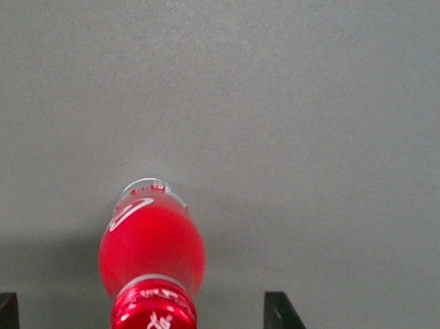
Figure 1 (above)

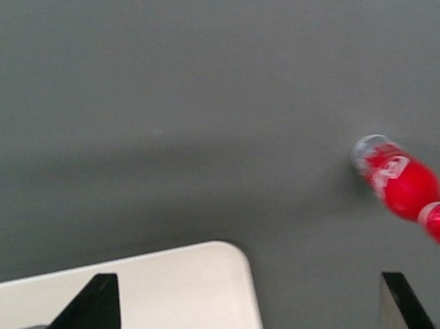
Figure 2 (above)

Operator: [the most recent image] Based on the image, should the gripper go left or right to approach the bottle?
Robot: right
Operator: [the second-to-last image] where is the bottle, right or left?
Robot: left
